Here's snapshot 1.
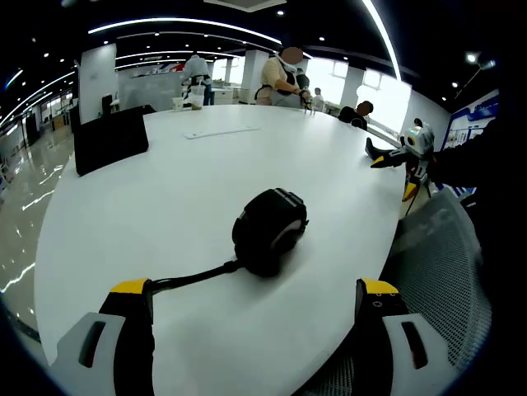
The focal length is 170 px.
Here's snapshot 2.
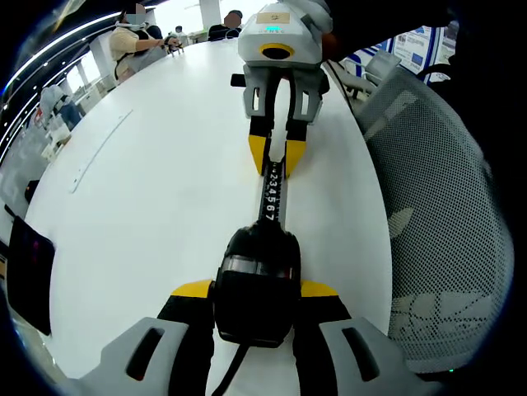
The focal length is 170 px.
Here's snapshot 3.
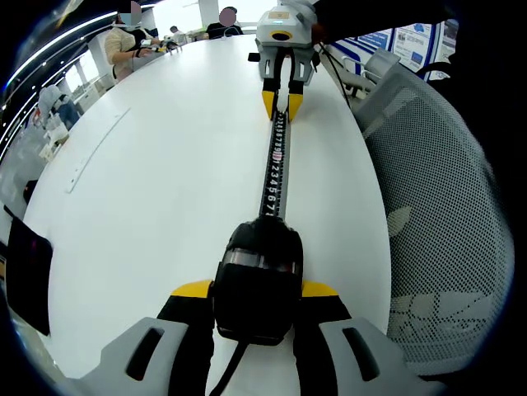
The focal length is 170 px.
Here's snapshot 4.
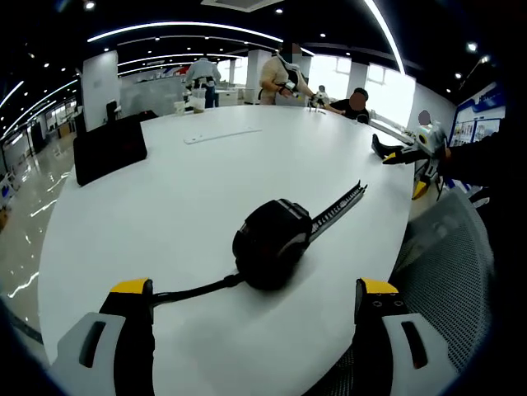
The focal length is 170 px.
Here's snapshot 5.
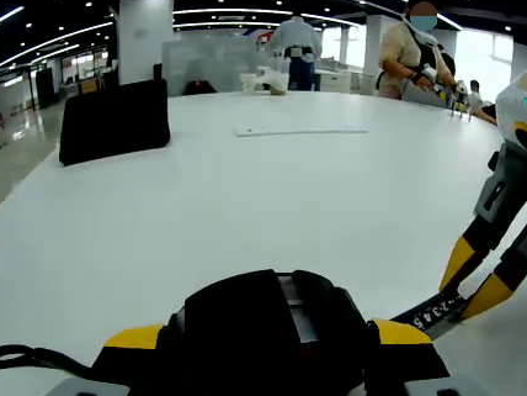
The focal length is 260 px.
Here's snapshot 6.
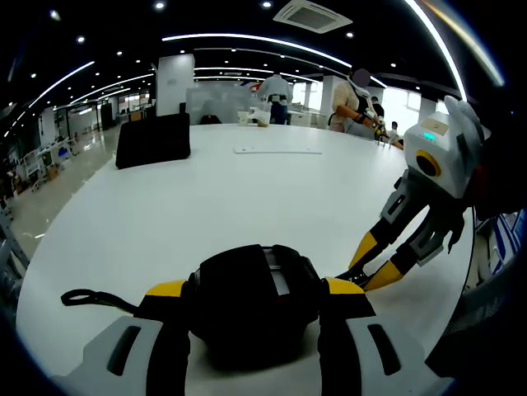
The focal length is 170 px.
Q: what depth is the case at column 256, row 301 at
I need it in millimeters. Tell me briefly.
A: Roughly 75 millimetres.
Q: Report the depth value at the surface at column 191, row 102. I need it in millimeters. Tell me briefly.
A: Looks like 1004 millimetres.
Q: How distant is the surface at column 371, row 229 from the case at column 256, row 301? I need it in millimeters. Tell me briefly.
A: Roughly 154 millimetres in a straight line.
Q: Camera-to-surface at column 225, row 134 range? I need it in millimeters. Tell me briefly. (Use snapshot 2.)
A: I'd estimate 263 millimetres.
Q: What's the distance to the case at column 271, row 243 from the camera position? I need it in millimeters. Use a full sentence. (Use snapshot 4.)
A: The camera is 141 millimetres from the case at column 271, row 243.
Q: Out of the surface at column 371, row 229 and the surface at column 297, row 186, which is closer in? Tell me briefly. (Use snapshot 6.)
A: The nearer one is the surface at column 371, row 229.
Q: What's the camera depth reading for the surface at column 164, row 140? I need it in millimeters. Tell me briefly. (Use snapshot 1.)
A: Around 477 millimetres.
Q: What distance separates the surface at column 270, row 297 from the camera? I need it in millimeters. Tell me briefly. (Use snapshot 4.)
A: Roughly 173 millimetres from the viewpoint.
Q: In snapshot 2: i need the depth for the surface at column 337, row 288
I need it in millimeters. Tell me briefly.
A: Estimated at 151 millimetres.
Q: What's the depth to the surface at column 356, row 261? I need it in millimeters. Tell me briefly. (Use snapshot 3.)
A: It's 162 millimetres away.
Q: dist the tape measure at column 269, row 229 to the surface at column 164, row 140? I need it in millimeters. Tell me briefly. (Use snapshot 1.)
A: I get 499 millimetres.
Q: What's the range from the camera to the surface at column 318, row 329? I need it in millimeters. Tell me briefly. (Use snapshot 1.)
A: The surface at column 318, row 329 sits about 149 millimetres away.
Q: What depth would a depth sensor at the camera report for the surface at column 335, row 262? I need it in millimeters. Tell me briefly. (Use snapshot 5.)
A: Somewhere near 215 millimetres.
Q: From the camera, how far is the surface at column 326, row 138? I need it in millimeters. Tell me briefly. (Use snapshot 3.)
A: Maybe 252 millimetres.
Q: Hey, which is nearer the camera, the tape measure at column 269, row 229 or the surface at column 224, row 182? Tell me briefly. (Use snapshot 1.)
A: Closer: the tape measure at column 269, row 229
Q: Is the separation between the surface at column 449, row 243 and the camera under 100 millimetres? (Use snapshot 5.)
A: No
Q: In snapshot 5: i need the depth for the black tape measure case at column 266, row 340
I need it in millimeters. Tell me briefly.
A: 76 millimetres, roughly.
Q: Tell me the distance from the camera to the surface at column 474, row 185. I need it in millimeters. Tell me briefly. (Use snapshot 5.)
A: Maybe 363 millimetres.
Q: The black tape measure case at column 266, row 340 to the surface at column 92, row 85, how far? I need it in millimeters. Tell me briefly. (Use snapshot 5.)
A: I'd say 5830 millimetres.
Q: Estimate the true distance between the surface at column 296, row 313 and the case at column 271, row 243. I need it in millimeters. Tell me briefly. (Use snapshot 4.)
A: Estimated: 96 millimetres.
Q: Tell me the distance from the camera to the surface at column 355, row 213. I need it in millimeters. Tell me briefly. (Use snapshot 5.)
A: Close to 280 millimetres.
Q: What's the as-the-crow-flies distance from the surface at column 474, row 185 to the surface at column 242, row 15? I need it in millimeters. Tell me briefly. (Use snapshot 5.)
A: About 6455 millimetres, straight-line.
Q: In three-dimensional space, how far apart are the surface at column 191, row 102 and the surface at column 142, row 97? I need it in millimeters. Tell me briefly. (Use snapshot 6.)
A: Roughly 4725 millimetres in a straight line.
